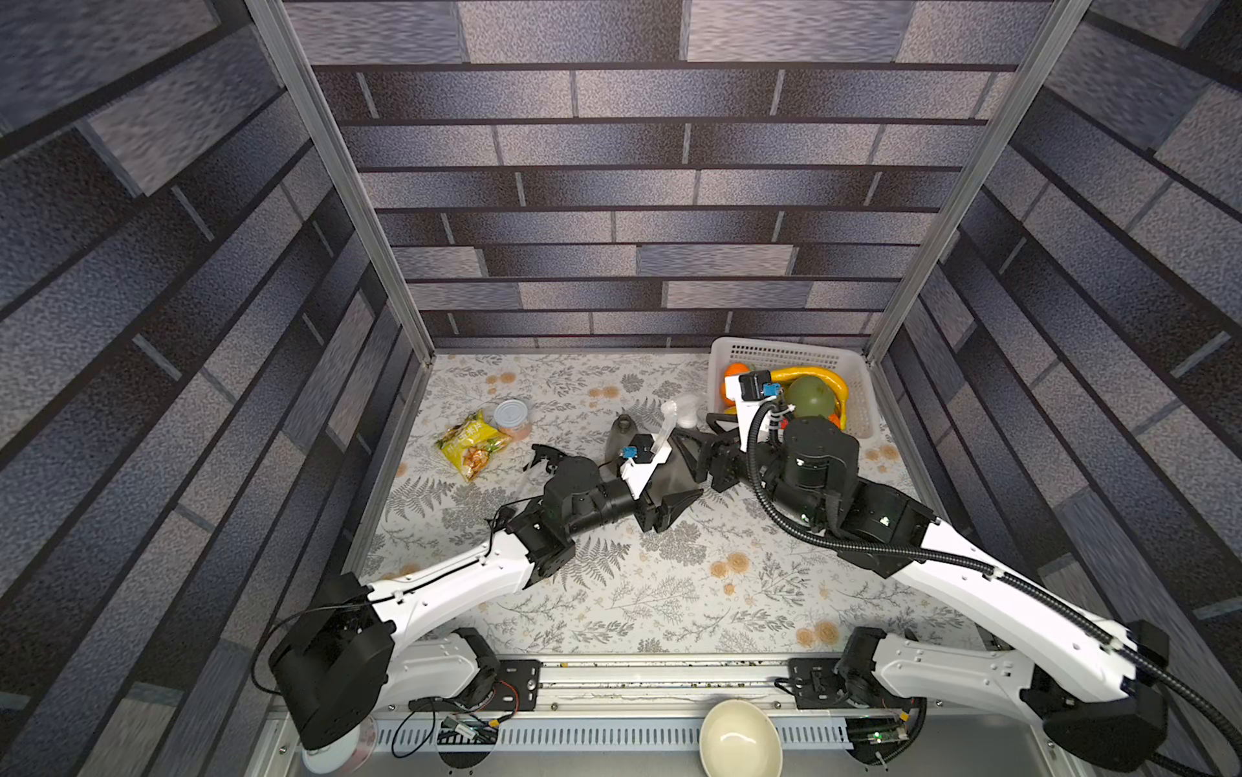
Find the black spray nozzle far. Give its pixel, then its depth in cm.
(541, 452), 102.7 cm
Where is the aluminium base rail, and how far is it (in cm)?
(766, 682), 77.1 cm
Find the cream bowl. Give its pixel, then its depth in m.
(739, 738), 0.704 m
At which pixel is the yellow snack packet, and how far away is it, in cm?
(469, 444), 100.7 cm
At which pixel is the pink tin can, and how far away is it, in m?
(510, 416), 1.029 m
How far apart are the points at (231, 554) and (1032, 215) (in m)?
1.349
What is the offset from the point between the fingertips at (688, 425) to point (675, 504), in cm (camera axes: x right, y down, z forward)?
-1.9, 10.9, -0.2
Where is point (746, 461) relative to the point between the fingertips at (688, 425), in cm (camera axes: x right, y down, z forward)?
5.6, 3.8, -9.2
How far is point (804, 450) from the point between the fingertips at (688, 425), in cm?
20.8
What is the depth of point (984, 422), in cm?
89.0
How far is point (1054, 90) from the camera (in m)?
0.745
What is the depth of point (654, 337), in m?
1.246
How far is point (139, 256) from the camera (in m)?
0.525
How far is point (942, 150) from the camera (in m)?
0.888
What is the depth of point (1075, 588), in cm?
71.0
